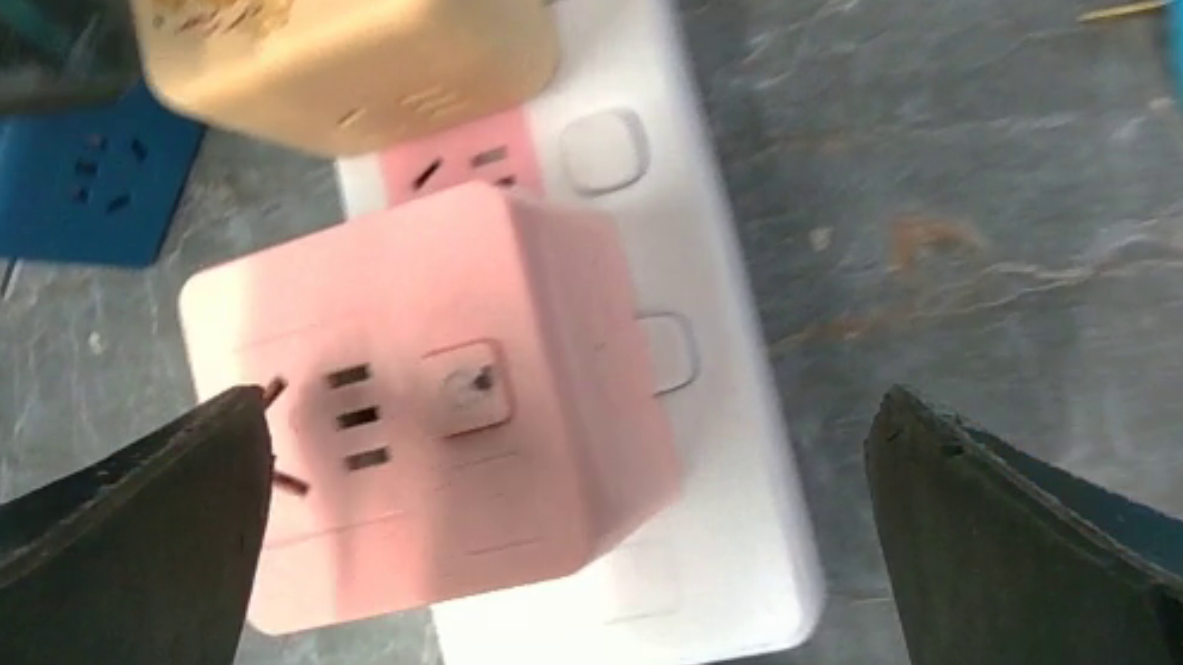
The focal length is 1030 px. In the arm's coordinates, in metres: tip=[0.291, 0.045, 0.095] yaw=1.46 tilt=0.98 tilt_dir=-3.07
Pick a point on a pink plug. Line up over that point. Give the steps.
Pink plug: at (468, 427)
Going straight down, the gripper lands at: (568, 405)
Error right in the image ~ -0.015 m
Error up in the image ~ -0.004 m
Image right, in the arm's axes = (cos(yaw), sin(yaw)) = (cos(1.46), sin(1.46)) = (0.111, 0.994)
Image up, in the arm's axes = (-sin(yaw), cos(yaw)) = (-0.994, 0.111)
Move = error right * image right + error up * image up = -0.015 * (0.111, 0.994) + (-0.004) * (-0.994, 0.111) = (0.002, -0.015) m
Target = tip + move = (0.291, 0.045) + (0.002, -0.015) = (0.293, 0.030) m
Distance to move = sqrt(0.002**2 + (-0.015)**2) = 0.015 m
Lined up to begin with (within 0.02 m)? 0.015 < 0.02, so yes
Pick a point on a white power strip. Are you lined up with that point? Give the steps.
White power strip: at (700, 594)
Going straight down, the gripper lands at: (568, 405)
Error right in the image ~ 0.010 m
Error up in the image ~ -0.039 m
Image right, in the arm's axes = (cos(yaw), sin(yaw)) = (cos(1.46), sin(1.46)) = (0.111, 0.994)
Image up, in the arm's axes = (-sin(yaw), cos(yaw)) = (-0.994, 0.111)
Move = error right * image right + error up * image up = 0.010 * (0.111, 0.994) + (-0.039) * (-0.994, 0.111) = (0.040, 0.006) m
Target = tip + move = (0.291, 0.045) + (0.040, 0.006) = (0.331, 0.051) m
Distance to move = sqrt(0.040**2 + 0.006**2) = 0.040 m
Lined up (within 0.02 m)? 0.040 >= 0.02, so no
